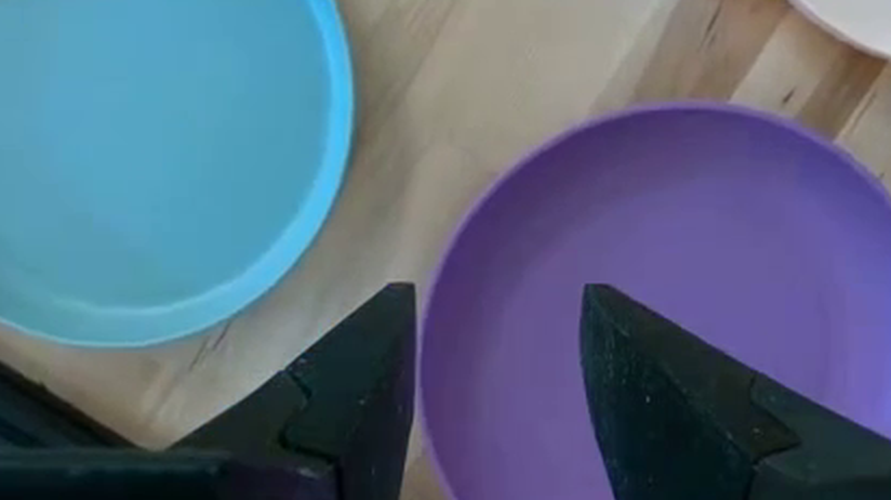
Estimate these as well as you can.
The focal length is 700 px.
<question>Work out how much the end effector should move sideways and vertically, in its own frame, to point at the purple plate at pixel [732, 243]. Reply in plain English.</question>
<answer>To center the purple plate at pixel [732, 243] on the tool axis, the gripper moves 0.103 m to the right and 0.057 m down.</answer>
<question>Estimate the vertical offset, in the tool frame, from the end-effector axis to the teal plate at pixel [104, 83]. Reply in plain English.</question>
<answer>Target offset 0.003 m up.</answer>
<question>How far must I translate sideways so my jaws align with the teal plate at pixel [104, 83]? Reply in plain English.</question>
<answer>Looks like 0.143 m to the left.</answer>
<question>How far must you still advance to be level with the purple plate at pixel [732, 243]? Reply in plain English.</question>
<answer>That'd be 0.157 m.</answer>
